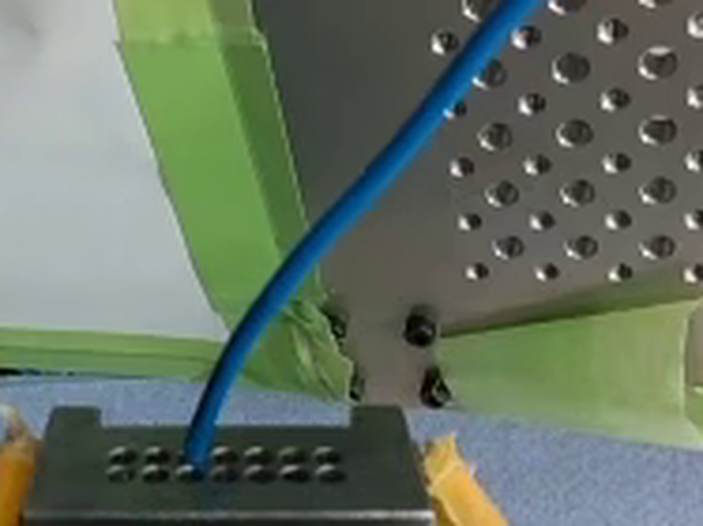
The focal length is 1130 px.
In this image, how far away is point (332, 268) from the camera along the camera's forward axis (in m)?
0.368

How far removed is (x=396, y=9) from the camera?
11.71 inches

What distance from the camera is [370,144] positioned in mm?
329

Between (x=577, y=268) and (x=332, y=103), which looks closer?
(x=332, y=103)

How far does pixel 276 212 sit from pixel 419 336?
65 millimetres

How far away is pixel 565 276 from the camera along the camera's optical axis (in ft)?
1.146

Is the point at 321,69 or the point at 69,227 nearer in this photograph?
the point at 321,69

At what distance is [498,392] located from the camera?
38.0cm

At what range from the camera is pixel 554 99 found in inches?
12.11

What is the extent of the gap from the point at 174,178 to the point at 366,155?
64 mm

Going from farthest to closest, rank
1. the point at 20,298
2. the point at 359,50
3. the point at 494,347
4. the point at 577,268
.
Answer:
the point at 20,298 → the point at 494,347 → the point at 577,268 → the point at 359,50

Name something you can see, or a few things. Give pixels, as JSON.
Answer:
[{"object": "blue cable", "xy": [396, 163]}]

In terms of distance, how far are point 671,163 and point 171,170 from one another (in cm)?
14.4

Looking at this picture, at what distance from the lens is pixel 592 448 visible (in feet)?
1.449

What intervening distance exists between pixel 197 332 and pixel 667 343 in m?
0.162

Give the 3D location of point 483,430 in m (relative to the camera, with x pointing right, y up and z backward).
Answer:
(0.050, -0.064, -0.439)

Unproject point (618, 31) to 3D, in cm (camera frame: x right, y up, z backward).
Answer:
(6.4, 5.6, -29.0)

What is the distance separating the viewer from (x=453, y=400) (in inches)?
15.39
